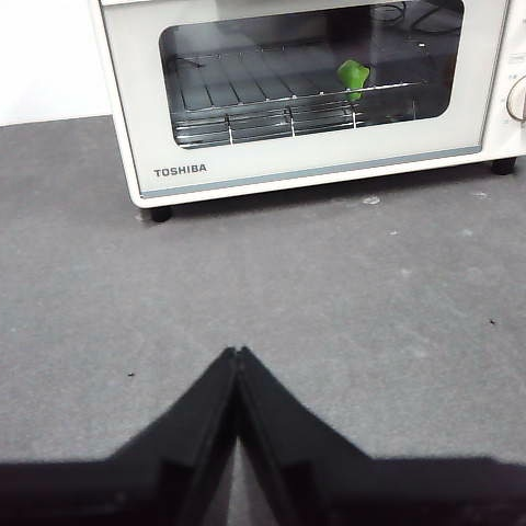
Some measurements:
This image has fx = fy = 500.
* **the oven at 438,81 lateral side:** Right
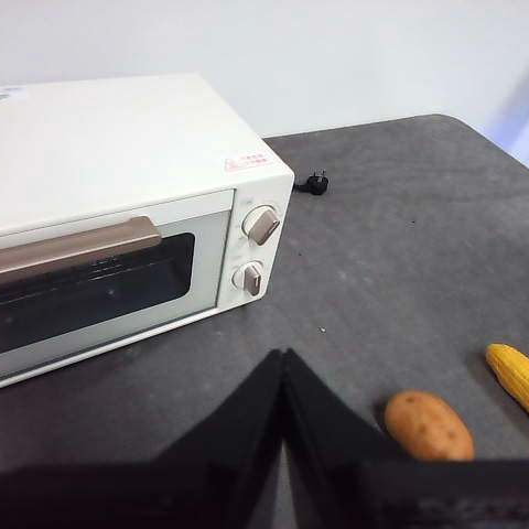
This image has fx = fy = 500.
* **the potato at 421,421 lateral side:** Right
